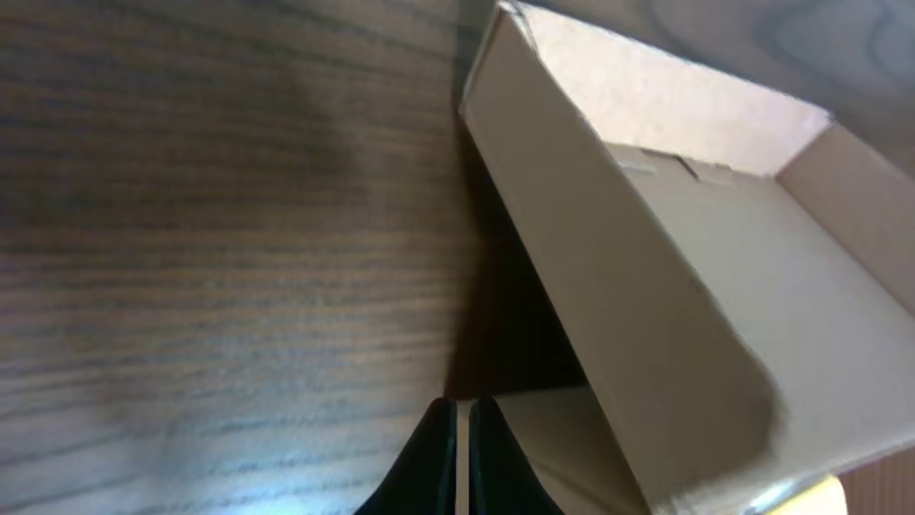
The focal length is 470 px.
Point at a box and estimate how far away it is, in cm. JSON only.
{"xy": [712, 215], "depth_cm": 19.1}
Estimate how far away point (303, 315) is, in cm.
14.8
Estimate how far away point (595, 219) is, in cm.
11.5
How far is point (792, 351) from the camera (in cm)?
14.6
